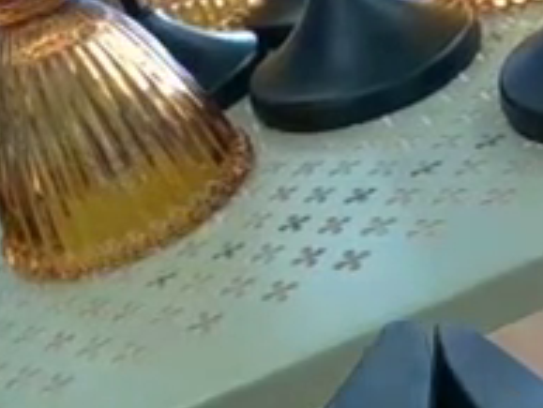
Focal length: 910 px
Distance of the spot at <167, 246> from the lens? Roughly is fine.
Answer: 220 mm
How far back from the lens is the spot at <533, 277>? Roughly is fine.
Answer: 164 mm
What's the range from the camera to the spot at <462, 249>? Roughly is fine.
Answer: 175 mm
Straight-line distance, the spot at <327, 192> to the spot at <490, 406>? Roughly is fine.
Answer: 136 mm
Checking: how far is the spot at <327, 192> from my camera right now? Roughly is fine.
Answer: 214 mm
